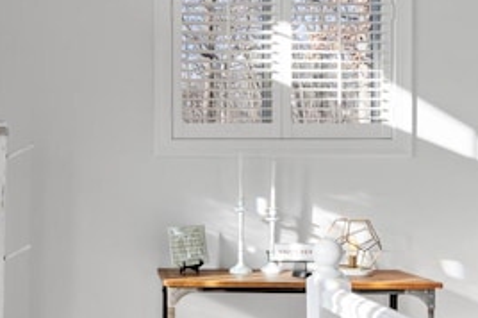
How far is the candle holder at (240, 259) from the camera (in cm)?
317.9
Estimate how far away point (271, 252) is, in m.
3.209
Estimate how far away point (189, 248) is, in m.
3.133
